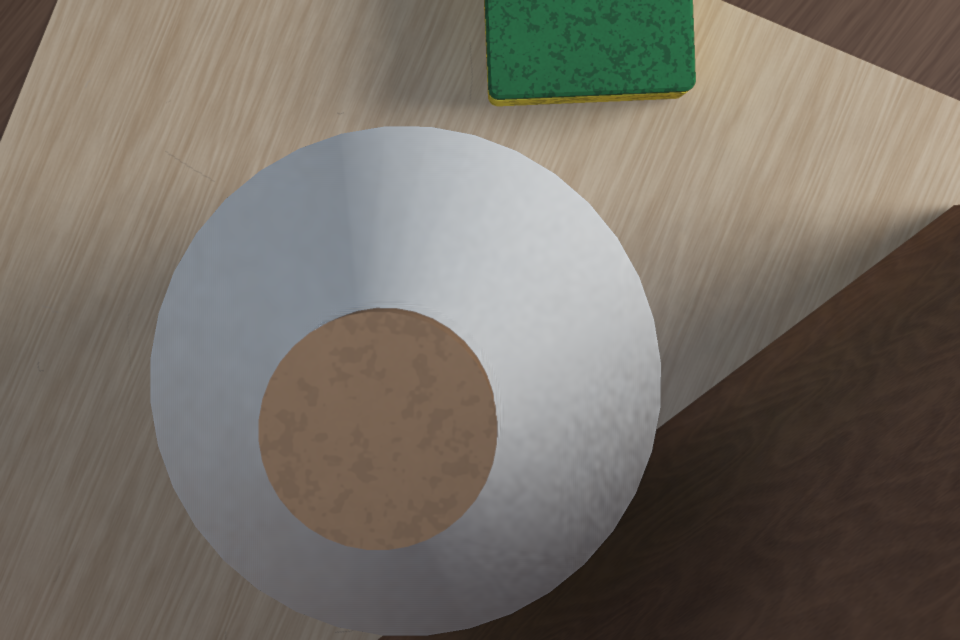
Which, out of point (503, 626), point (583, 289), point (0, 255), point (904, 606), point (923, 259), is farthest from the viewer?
point (0, 255)

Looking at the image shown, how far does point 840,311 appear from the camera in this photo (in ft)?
1.601

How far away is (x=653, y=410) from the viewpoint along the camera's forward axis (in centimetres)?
28.6

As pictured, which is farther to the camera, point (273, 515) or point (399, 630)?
point (399, 630)

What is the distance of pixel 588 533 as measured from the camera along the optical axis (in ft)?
0.924

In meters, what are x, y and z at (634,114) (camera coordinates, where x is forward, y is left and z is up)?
(0.518, -0.048, 0.063)

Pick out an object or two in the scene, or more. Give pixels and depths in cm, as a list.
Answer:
- bottle [405, 381]: 21.0 cm

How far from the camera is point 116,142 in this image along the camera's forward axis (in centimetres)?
51.9

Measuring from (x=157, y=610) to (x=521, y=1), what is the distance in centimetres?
21.8

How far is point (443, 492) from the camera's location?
211mm

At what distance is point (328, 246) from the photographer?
9.95 inches

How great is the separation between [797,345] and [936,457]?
0.632ft

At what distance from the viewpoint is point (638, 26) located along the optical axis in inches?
19.23

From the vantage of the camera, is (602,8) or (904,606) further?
(602,8)

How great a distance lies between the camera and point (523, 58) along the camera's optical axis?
19.25 inches

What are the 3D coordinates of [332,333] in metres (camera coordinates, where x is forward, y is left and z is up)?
(0.210, 0.018, -0.002)

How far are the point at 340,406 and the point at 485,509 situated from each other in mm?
43

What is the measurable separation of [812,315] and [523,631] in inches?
6.64
